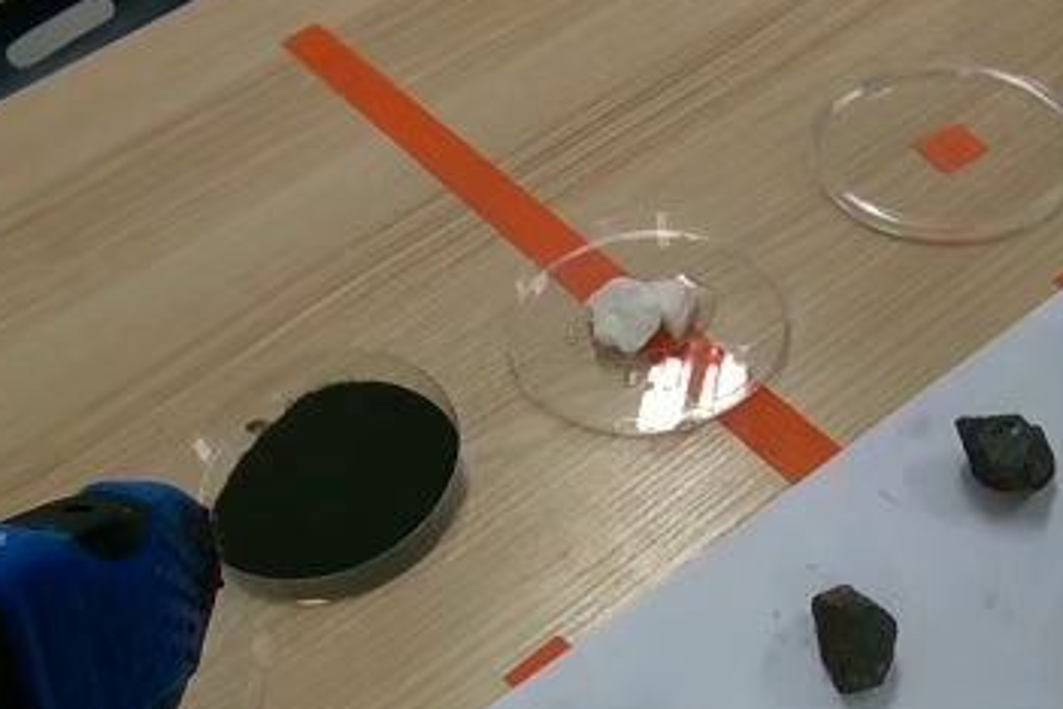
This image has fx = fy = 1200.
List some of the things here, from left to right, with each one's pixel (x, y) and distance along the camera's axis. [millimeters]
- petri dish with black powder: [334, 480]; 366 mm
- white cotton piece: [625, 313]; 377 mm
- white cotton piece: [676, 298]; 379 mm
- clear petri dish: [740, 340]; 382 mm
- black rock: [855, 637]; 298 mm
- black rock: [1006, 452]; 323 mm

